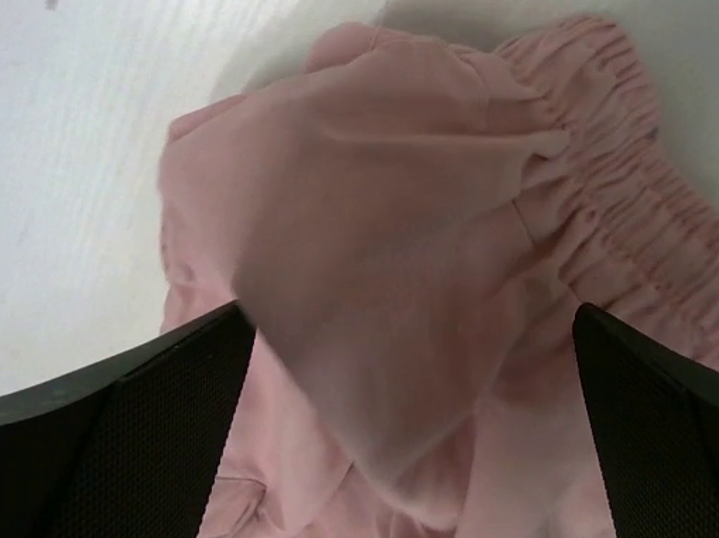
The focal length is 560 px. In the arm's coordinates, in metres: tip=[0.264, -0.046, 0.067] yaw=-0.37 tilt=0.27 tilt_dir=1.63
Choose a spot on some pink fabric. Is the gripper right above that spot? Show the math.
Pink fabric: pixel (411, 208)
Going straight down, the gripper lands at: (412, 312)
Error right in the image ≈ -0.001 m
Error up in the image ≈ 0.028 m
Image right, in the arm's axes = (cos(yaw), sin(yaw)) = (cos(-0.37), sin(-0.37)) = (0.932, -0.362)
Image up, in the arm's axes = (-sin(yaw), cos(yaw)) = (0.362, 0.932)
Move = error right * image right + error up * image up = -0.001 * (0.932, -0.362) + 0.028 * (0.362, 0.932) = (0.009, 0.026) m
Target = tip + move = (0.264, -0.046) + (0.009, 0.026) = (0.273, -0.020) m
Distance to move = sqrt(0.009^2 + 0.026^2) = 0.028 m
Lined up (within 0.02 m)? 0.028 >= 0.02, so no
